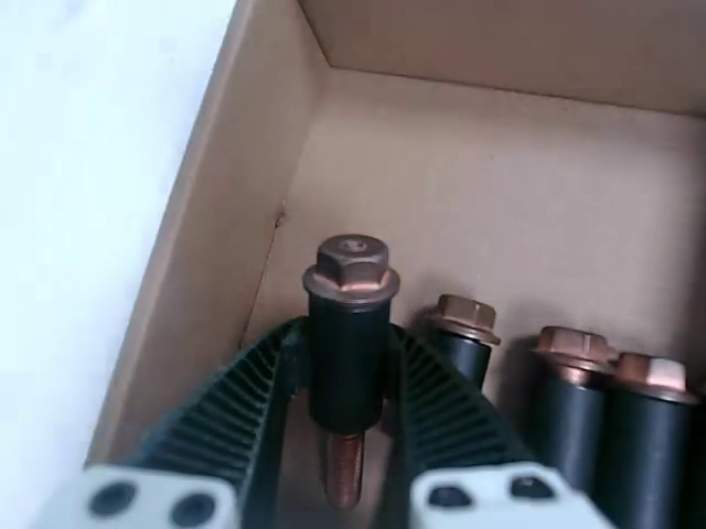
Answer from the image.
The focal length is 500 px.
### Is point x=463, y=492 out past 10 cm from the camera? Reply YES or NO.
NO.

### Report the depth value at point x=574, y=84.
~14.0 cm.

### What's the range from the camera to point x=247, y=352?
~11.5 cm.

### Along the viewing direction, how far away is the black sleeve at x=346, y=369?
~12.0 cm.

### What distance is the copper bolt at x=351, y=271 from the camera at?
~11.3 cm.

